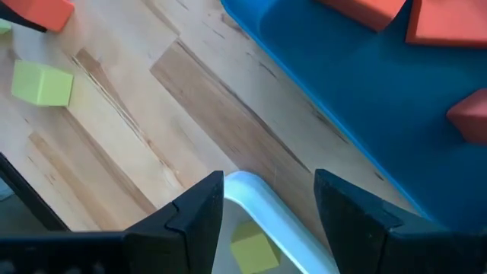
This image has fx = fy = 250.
Input: You're looking through the wrist camera. How would you move to aim straight at the red block at (467, 113)?
Output: 13.4 cm to the right, 1.4 cm up
Input: To center the gripper's aim on the cube at (374, 12), which vertical direction in the camera picture?
Output: up
Input: Vertically, in the gripper's view, how far is the yellow-green block at (41, 83) from the jaws' center line?
Output: 2.6 cm up
Input: Robot, how far forward along the gripper's axis is the cube at (374, 12) from your fingertips?
Output: ~7.9 cm
Input: How far does the hand have to reach forward to get level with the yellow-green block at (41, 83)?
Output: ~11.4 cm
Input: In this wrist-cam shot, is the cube at (374, 12) right of the fingers? (Y/N)
Output: Y
Input: What advance is still needed to bring the fingertips level with the red block at (467, 113)?
Output: ~6.2 cm
